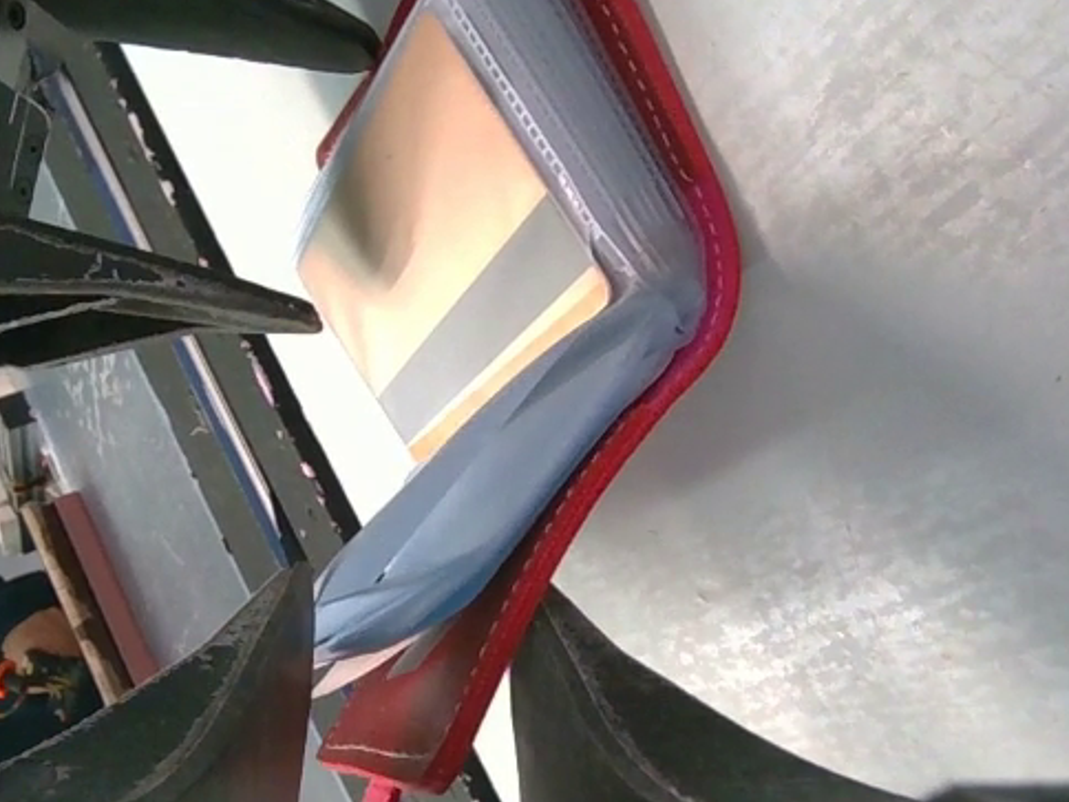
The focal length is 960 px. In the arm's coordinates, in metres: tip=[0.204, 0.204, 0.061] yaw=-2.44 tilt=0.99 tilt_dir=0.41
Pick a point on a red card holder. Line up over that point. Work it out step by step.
Red card holder: at (400, 739)
Spot straight below the gripper: (408, 587)
Error right in the picture ≈ 0.016 m
Error up in the picture ≈ -0.012 m
Picture right, in the arm's axes = (cos(yaw), sin(yaw)) = (cos(-2.44), sin(-2.44)) = (-0.764, -0.645)
Picture up, in the arm's axes = (-sin(yaw), cos(yaw)) = (0.645, -0.764)
Move = error right × picture right + error up × picture up = 0.016 × (-0.764, -0.645) + (-0.012) × (0.645, -0.764) = (-0.020, -0.001) m
Goal = tip + move = (0.204, 0.204) + (-0.020, -0.001) = (0.184, 0.203) m
Length of the move = √((-0.020)² + (-0.001)²) = 0.02002 m
Lined up to begin with (within 0.02 m)? 0.02002 ≥ 0.02, so no
